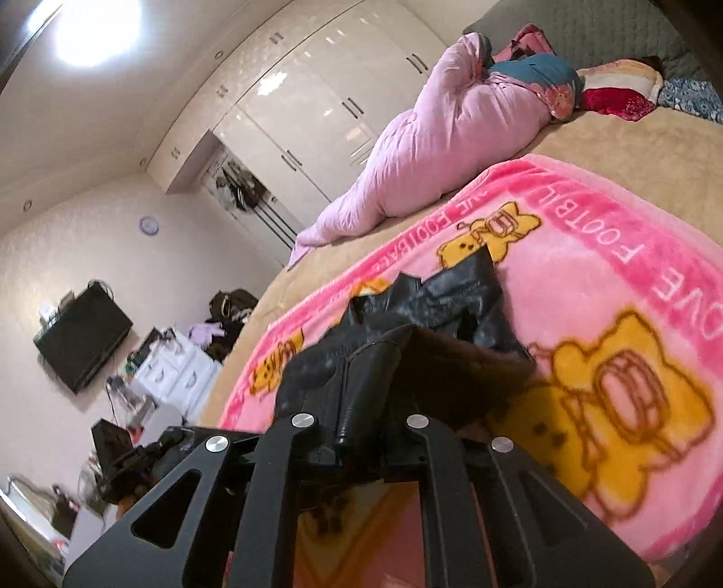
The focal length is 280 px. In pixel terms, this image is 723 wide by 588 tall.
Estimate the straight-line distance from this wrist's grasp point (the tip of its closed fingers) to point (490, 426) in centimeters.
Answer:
18.1

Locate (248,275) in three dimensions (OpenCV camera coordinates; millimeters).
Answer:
(-1391, -272, 3272)

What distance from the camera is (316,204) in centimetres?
271.8

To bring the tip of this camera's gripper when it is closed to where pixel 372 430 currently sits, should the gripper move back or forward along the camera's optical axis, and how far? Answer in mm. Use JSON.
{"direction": "back", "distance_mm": 51}

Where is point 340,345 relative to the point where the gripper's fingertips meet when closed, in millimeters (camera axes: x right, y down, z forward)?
(-32, 45, 331)

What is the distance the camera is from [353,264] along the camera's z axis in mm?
941

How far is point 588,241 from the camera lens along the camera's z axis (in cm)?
27.1

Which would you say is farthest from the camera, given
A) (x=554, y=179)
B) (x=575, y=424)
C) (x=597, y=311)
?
(x=554, y=179)

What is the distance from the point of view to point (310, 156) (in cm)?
245.5

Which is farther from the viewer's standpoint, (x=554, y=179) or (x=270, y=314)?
(x=270, y=314)

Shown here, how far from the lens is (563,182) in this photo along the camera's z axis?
0.383 meters

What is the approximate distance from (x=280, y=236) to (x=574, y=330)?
11.930 feet

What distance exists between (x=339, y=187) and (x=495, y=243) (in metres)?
2.456

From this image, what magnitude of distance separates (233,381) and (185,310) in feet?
5.790

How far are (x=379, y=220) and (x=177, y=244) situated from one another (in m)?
2.509

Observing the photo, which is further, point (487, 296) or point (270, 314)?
point (270, 314)

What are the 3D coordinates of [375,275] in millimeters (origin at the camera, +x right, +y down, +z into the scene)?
(39, -54, 687)

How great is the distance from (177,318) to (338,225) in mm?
1850

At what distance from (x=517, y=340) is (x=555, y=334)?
0.146 ft

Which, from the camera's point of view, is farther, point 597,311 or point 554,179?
point 554,179

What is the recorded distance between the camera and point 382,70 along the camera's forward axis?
6.448 ft

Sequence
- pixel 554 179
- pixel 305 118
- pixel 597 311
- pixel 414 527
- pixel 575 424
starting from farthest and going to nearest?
pixel 305 118, pixel 554 179, pixel 597 311, pixel 414 527, pixel 575 424

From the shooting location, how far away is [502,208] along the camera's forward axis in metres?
0.486

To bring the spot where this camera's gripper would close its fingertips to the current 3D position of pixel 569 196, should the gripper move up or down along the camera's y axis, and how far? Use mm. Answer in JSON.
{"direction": "up", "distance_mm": 211}

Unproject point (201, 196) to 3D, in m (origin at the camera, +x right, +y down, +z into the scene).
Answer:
(-2.168, -1.392, 3.185)

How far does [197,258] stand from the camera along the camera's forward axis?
2.654m

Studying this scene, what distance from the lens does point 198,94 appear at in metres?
2.019
